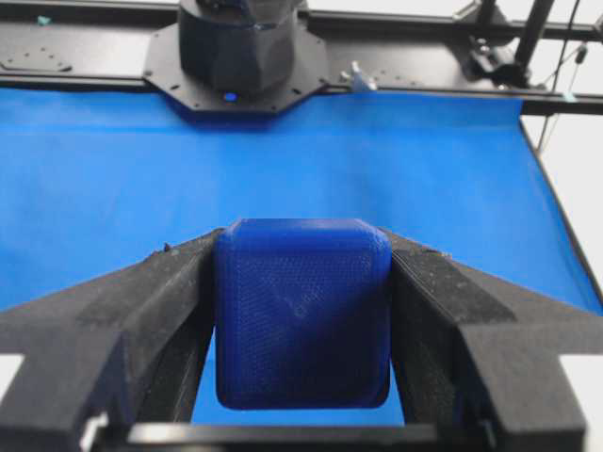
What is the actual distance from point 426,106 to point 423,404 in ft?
1.799

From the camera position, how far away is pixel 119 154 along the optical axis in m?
0.575

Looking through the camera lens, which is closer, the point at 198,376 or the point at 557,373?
the point at 557,373

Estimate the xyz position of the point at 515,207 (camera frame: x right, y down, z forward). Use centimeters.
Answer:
(21.1, -1.4, 56.4)

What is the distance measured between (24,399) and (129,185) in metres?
0.476

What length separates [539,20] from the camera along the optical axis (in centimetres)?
69.8

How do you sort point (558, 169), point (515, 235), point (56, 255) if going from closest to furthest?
point (56, 255)
point (515, 235)
point (558, 169)

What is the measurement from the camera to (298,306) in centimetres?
12.9

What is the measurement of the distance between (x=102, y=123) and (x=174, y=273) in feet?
1.704

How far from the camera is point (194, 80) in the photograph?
622mm

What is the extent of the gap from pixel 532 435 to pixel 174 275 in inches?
2.84

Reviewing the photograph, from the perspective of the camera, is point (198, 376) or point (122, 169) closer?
point (198, 376)

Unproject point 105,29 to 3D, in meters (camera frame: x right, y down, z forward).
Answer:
(-0.226, -0.234, 0.728)

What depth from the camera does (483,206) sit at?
0.562 metres

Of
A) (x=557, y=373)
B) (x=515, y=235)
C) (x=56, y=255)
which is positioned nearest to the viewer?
(x=557, y=373)

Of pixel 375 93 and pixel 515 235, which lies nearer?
pixel 515 235

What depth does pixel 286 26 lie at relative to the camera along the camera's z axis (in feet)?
1.978

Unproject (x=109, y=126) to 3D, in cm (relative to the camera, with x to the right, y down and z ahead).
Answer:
(-18.2, -9.6, 60.1)

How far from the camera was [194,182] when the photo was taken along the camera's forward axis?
55.6 cm

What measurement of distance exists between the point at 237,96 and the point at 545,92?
0.350m

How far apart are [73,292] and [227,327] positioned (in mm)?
34

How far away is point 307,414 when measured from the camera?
16.29 inches

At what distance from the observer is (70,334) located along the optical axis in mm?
92
